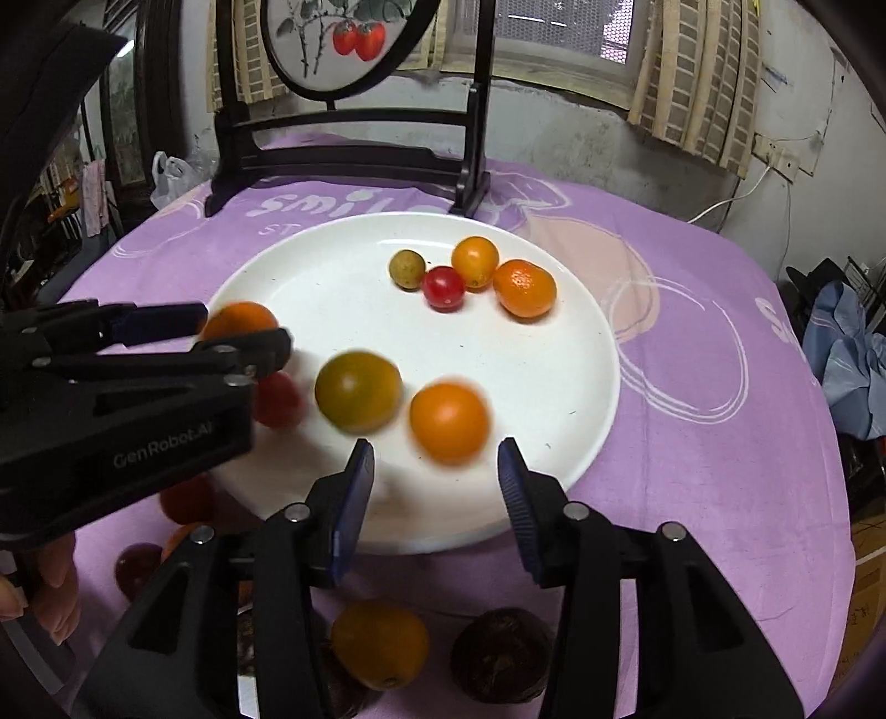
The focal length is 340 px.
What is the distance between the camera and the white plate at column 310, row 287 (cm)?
about 24.1 cm
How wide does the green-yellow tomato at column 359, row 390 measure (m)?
about 0.042 m
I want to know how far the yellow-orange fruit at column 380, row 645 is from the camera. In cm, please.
about 8.5 cm
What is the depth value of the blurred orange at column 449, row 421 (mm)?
about 140 mm
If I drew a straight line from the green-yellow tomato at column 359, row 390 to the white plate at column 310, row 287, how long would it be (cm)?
about 13.1 cm
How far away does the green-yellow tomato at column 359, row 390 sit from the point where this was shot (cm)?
about 14.9 cm
